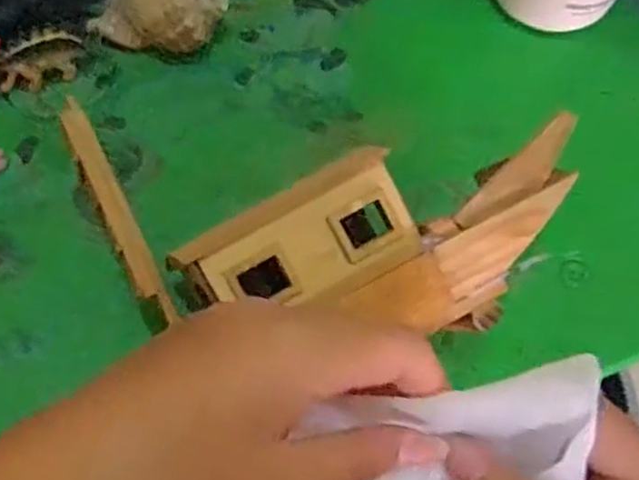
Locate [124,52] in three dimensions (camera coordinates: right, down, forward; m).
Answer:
(-0.121, -0.116, 0.437)

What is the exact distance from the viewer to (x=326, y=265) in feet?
1.06

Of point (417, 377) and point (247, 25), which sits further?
point (247, 25)

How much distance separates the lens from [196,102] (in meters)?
0.44

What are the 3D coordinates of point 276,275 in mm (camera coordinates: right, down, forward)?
(-20, 16, 317)

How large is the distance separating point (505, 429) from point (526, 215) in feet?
0.48

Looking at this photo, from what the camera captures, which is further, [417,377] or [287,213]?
[287,213]

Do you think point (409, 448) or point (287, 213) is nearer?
point (409, 448)

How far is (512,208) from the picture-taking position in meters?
0.35

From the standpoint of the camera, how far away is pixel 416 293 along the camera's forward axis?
0.33 meters

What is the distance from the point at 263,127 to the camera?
0.43 metres

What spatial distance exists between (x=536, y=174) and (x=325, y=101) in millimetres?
135

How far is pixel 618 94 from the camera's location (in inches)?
19.37

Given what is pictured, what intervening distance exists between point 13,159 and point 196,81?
12.2 cm

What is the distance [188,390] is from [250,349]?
0.070 ft

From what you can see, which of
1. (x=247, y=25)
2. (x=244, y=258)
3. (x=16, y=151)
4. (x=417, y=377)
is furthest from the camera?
(x=247, y=25)

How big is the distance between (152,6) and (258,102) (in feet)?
0.27

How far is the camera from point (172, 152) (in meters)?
0.42

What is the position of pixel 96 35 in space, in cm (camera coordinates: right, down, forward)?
(-13.7, -12.5, 43.0)

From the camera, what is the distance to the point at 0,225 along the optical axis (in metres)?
0.38

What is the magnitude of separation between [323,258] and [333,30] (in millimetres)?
205

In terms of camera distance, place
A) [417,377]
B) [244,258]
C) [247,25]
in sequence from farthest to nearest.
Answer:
1. [247,25]
2. [244,258]
3. [417,377]

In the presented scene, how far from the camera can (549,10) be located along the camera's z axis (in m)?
0.47
